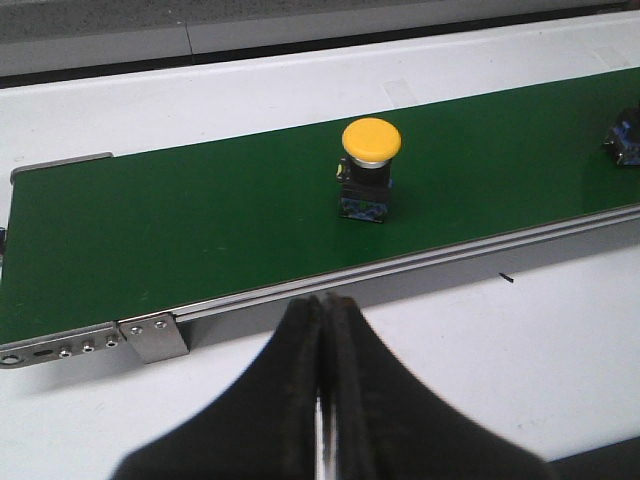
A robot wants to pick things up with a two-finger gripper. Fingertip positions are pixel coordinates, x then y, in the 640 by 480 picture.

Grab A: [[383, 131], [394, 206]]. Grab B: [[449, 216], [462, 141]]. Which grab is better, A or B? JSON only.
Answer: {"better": "A", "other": "misses"}

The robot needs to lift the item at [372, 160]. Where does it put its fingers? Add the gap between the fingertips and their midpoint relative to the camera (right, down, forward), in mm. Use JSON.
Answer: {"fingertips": [[334, 144], [392, 197]], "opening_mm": 61, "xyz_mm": [28, -33, 337]}

